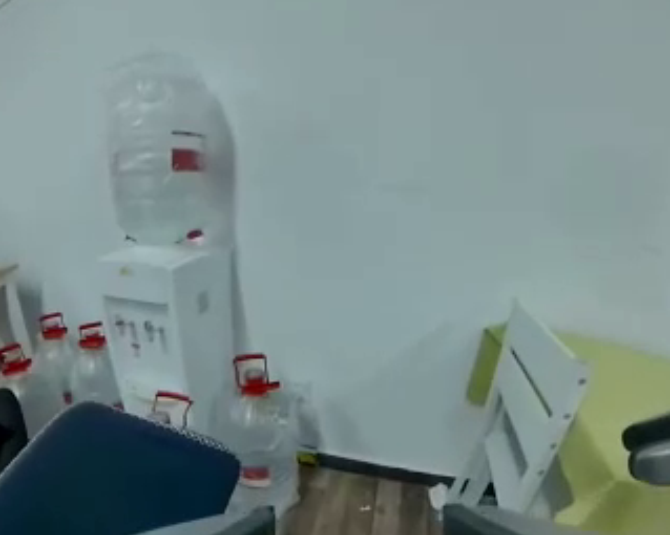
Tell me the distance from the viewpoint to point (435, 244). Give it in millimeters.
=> Depth: 908 mm.
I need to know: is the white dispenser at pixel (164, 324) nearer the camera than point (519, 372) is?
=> No
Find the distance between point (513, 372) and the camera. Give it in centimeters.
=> Roughly 66 cm.
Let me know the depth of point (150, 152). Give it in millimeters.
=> Estimated at 776 mm.
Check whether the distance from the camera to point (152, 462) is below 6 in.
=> No
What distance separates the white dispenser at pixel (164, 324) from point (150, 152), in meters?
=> Best guess: 0.45 m.
